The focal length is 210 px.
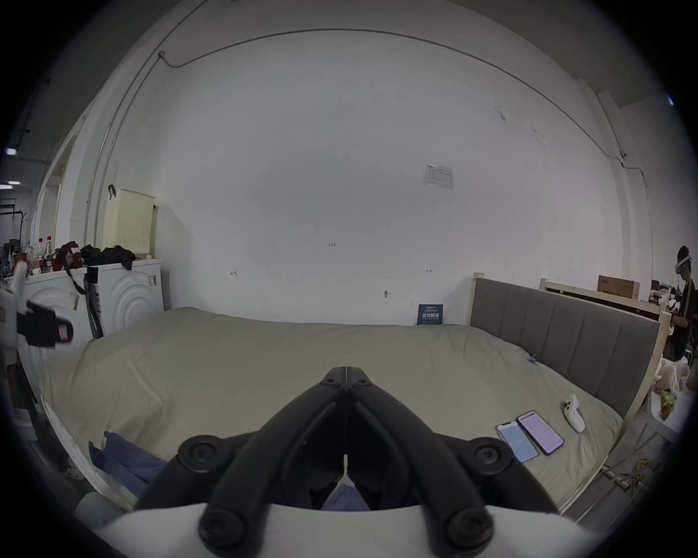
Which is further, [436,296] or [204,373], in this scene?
[436,296]

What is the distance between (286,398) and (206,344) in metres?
0.487

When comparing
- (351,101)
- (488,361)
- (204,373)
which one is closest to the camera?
(204,373)

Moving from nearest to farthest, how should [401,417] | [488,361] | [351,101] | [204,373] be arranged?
1. [401,417]
2. [204,373]
3. [488,361]
4. [351,101]

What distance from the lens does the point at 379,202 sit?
1170 millimetres

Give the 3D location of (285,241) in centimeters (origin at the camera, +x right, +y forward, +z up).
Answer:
(-38.1, 117.8, 22.5)

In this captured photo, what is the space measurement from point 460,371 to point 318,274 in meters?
0.894

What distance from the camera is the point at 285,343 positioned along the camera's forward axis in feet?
2.754

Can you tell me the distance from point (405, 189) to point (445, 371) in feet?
3.374

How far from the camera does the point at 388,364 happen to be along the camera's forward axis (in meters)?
0.712

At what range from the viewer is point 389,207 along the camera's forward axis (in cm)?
117.5

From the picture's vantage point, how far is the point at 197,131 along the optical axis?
3.453 feet

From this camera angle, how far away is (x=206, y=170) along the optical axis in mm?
1100

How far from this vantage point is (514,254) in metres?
1.222

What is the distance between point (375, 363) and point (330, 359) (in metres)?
0.168

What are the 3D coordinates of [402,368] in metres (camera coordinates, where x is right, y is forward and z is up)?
(0.191, 0.674, -0.317)

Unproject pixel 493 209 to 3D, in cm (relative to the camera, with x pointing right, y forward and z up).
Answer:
(102.7, 118.4, 50.0)

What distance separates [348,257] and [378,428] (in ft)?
3.780

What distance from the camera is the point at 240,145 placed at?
1092mm

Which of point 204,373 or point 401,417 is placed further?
point 204,373

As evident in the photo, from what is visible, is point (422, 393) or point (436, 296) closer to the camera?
point (422, 393)

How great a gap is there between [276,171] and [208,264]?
0.756 metres

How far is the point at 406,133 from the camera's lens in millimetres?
1122
